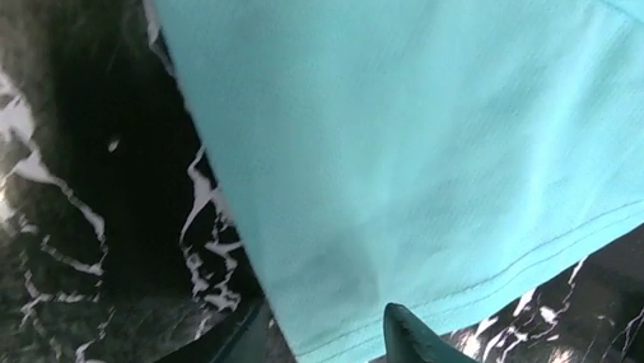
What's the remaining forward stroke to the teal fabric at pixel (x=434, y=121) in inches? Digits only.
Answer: 1.4
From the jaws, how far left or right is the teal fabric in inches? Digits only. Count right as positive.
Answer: +1.2
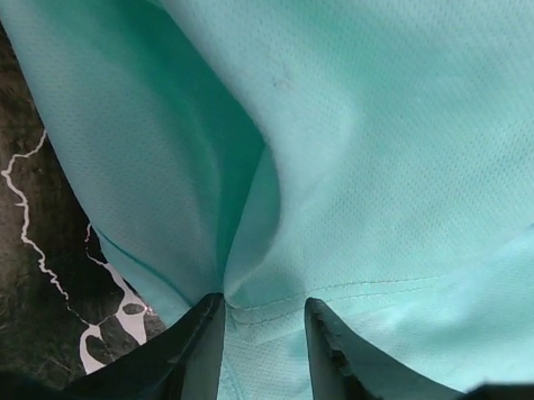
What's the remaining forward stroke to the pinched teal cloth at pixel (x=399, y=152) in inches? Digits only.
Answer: 0.8
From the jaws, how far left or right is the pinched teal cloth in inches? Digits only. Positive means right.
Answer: +1.5
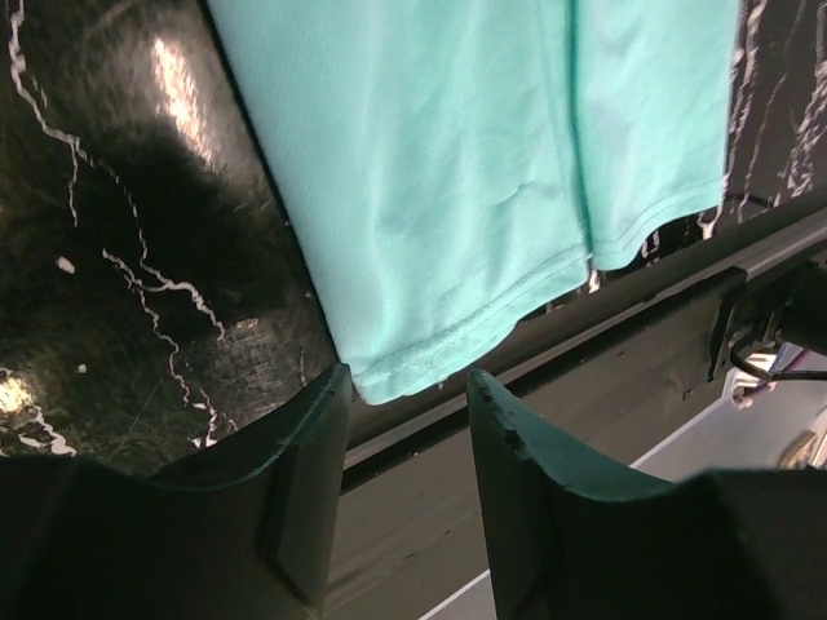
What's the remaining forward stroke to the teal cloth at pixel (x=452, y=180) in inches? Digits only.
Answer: 2.6
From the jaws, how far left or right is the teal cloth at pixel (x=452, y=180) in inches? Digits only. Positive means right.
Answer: +0.6
